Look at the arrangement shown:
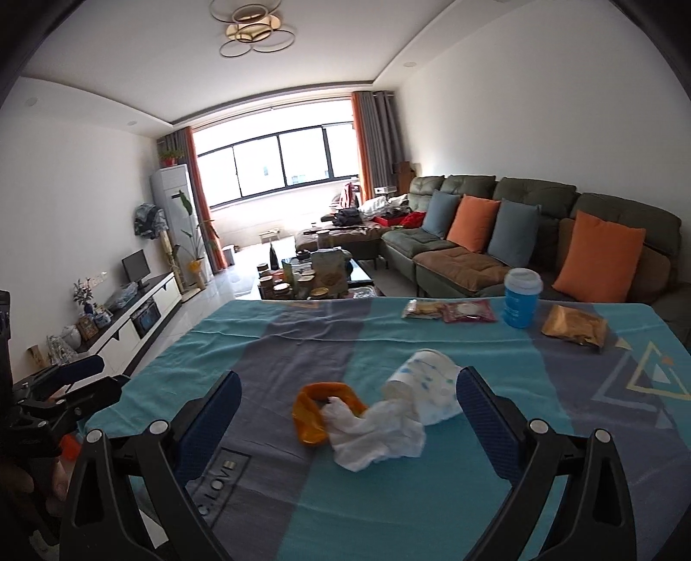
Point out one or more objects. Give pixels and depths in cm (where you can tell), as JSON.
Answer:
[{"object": "low TV cabinet", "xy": [130, 319], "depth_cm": 168.8}, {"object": "crowded coffee table", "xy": [311, 276], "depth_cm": 116.9}, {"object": "long green sofa", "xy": [534, 192], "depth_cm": 125.7}, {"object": "wide curtained window", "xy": [281, 156]}]

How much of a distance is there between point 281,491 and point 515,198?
1905 millimetres

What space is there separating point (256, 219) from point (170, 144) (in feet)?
7.616

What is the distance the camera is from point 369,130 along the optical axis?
3.255 meters

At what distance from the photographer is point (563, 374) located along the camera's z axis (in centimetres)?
22.8

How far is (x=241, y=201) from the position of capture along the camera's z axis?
15.104 ft

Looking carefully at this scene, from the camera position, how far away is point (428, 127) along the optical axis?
260.6 centimetres

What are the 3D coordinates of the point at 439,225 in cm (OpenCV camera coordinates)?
(75.9, -62.3, 207.7)

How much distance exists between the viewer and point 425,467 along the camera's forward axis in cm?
18.3

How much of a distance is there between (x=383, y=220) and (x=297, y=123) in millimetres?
3138

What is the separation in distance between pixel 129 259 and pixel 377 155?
136.80 inches

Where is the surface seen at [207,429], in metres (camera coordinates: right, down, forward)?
(-0.047, 0.044, 0.072)

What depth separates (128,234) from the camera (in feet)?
7.137

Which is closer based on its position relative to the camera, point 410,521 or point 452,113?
point 410,521

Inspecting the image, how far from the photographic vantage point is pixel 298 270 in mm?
1361

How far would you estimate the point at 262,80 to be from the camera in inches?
85.64

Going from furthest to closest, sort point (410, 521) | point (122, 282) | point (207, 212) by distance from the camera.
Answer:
1. point (207, 212)
2. point (122, 282)
3. point (410, 521)

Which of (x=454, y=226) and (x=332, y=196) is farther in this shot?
(x=332, y=196)
